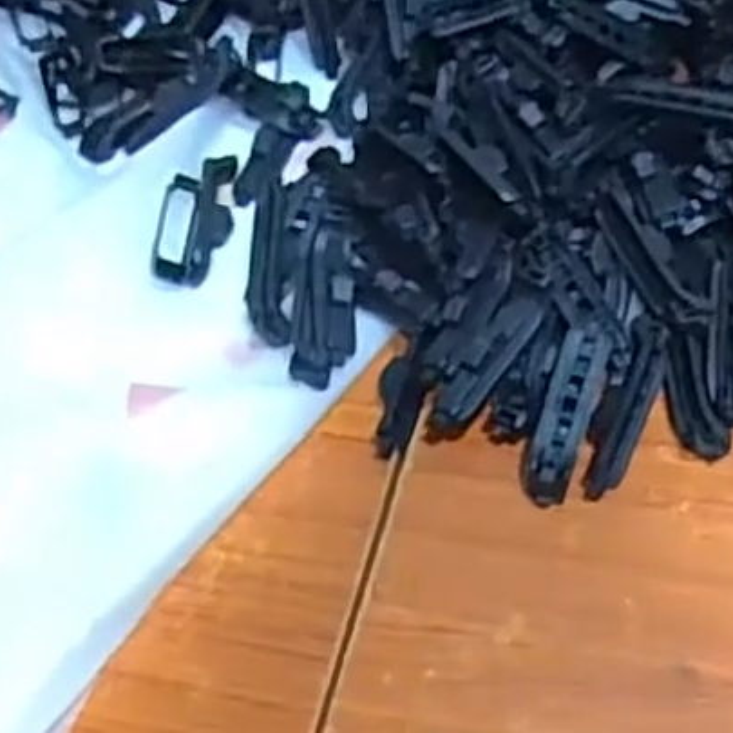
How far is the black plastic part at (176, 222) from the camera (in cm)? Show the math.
Edge pixels: (184, 174), (167, 281)
Physical size ≈ 4.9 cm
Size in pixels = √((184 − 167)² + (281 − 174)²) = 108 px
Focal length ≈ 1150 px
Distance from the camera = focal length × physical size ÷ size in pixels = 1150 × 4.9 ÷ 108 = 52.2 cm
